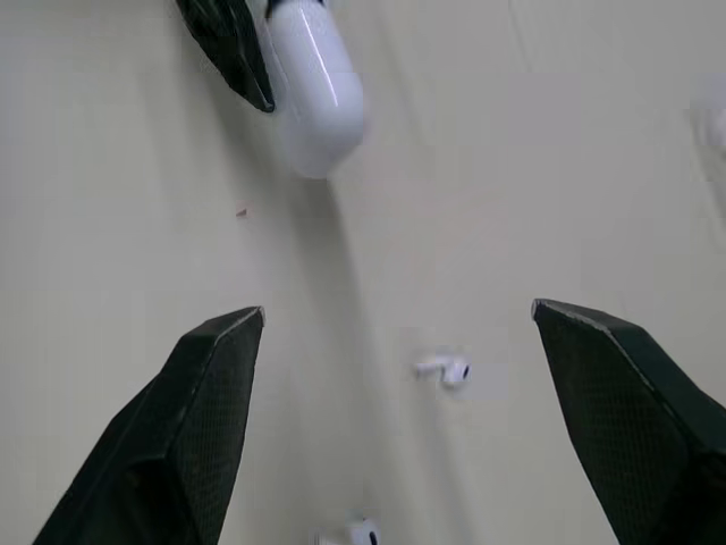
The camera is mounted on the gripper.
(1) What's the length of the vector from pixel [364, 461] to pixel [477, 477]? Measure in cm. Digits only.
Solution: 6.2
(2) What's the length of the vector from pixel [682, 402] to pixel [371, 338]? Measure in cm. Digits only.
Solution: 18.2
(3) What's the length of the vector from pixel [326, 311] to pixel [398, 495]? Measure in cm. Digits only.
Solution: 9.9
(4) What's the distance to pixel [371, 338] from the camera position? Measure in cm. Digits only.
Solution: 23.8
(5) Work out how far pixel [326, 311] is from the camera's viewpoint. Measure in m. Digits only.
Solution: 0.234
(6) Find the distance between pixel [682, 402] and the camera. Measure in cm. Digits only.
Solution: 6.1
